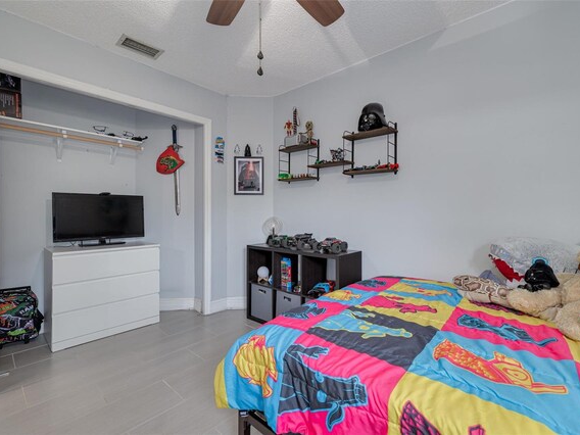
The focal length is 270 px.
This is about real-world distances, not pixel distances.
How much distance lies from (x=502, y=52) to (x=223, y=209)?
9.68ft

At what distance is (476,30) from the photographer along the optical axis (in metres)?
1.95

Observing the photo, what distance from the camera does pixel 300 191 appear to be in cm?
315

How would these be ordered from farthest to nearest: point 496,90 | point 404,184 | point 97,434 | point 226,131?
point 226,131, point 404,184, point 496,90, point 97,434

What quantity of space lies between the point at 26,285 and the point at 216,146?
2329 mm

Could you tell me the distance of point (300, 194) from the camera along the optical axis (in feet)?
10.3

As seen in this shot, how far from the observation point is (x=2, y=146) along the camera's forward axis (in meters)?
2.59

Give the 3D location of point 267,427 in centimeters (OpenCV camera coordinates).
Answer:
(-9, 87, 114)

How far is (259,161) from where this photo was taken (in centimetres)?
341

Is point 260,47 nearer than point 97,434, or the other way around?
point 97,434

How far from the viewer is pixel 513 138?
1803 mm

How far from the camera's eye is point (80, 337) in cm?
248

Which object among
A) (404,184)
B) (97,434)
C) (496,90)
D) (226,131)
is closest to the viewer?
(97,434)

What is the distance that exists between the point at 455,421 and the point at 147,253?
9.56 feet

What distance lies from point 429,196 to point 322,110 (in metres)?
1.47

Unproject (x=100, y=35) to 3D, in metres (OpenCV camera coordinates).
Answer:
(-1.54, -1.49, 2.29)

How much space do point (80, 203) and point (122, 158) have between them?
81 centimetres

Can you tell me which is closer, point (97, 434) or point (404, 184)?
point (97, 434)

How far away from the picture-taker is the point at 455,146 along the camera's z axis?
80.6 inches

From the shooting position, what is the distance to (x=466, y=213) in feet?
6.56

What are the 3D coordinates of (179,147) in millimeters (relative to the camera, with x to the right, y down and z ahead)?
(-1333, -849, 3352)

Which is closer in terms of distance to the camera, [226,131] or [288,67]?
[288,67]

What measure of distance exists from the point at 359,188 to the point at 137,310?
255 cm
